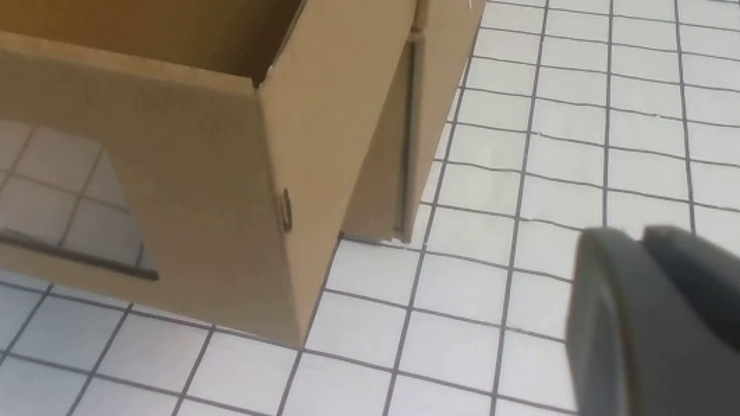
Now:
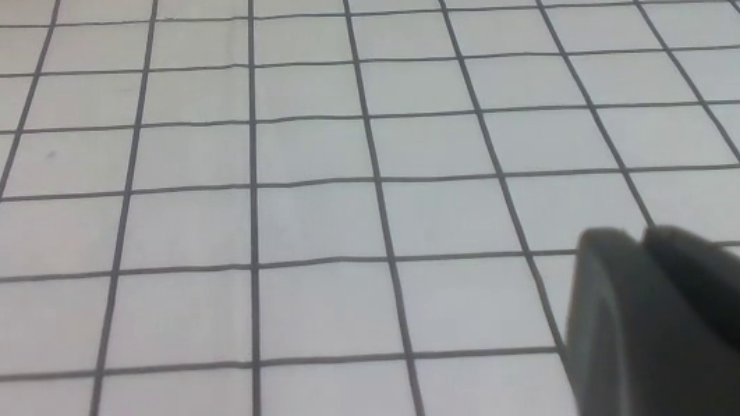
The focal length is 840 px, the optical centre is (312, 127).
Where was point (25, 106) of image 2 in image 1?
[384, 413]
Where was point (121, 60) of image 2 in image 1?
[471, 375]
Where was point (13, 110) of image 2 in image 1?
[373, 415]
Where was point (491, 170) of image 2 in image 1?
out of view
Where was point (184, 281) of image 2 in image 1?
out of view
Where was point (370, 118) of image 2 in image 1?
out of view
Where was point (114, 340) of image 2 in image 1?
out of view
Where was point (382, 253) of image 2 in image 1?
out of view
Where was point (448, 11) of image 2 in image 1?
out of view
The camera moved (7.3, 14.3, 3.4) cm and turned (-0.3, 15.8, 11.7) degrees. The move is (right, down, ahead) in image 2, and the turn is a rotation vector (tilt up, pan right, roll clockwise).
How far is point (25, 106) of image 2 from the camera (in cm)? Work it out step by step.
Same point in image 1: (384, 413)
Lens distortion: small
Corrected for the turn = (384, 413) rotated by (0.3, -15.8, -11.7) degrees = (209, 413)
Parallax in y = 413 - 106 = 307 px
Pixels from centre = 413 - 127 = 286 px
Depth = (focal length × move down - pixels from centre × move ahead) / parallax = (840 × 14.3 - 286 × 3.4) / 307 = (12012 - 972.4) / 307 = 11039.6 / 307 = 36.0 cm
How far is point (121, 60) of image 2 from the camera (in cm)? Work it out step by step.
Same point in image 1: (471, 375)
Lens distortion: small
Corrected for the turn = (471, 375) rotated by (0.3, -15.8, -11.7) degrees = (284, 352)
Parallax in y = 352 - 60 = 292 px
Pixels from centre = 352 - 127 = 225 px
Depth = (focal length × move down - pixels from centre × move ahead) / parallax = (840 × 14.3 - 225 × 3.4) / 292 = (12012 - 765) / 292 = 11247 / 292 = 38.5 cm
